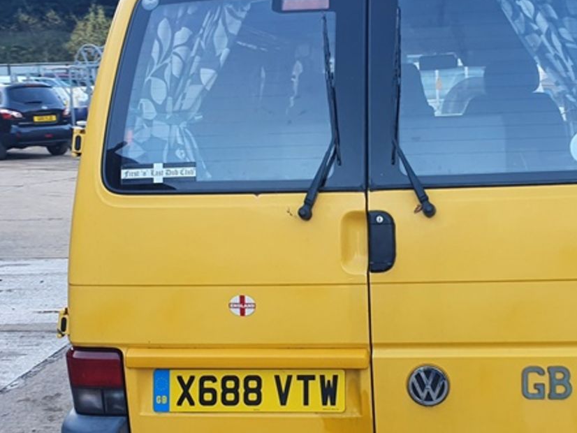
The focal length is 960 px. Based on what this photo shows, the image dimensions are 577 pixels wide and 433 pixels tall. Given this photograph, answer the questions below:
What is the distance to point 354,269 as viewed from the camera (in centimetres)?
281

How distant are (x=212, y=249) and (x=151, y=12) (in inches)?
32.7

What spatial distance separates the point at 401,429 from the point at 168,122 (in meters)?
1.22

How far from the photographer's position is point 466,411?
280cm

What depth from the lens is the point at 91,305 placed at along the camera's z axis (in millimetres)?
3023

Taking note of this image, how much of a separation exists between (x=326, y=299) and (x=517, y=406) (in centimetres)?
65

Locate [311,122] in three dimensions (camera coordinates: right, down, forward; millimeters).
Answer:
(74, -288, 2982)

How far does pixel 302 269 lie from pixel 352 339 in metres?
0.26

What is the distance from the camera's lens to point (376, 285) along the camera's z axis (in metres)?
2.80

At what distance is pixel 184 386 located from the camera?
3.00 metres

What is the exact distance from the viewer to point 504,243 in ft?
8.95

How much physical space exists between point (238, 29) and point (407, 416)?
133 centimetres

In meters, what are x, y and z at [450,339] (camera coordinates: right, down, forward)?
(0.48, 0.36, 2.78)

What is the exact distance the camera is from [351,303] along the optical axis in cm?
281

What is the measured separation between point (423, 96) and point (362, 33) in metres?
0.27

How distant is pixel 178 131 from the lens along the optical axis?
310 cm

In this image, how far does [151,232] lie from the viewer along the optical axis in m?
2.97

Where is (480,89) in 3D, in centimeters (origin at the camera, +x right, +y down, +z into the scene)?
(59, -39, 292)
